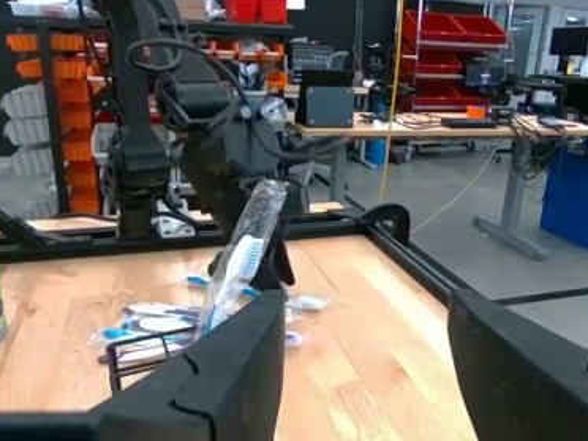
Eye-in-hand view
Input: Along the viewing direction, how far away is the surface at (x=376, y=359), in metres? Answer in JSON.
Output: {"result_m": 0.53}
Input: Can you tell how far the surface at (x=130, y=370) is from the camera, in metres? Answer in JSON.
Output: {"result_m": 0.51}
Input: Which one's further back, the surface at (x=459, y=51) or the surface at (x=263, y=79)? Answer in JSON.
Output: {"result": "surface at (x=459, y=51)"}
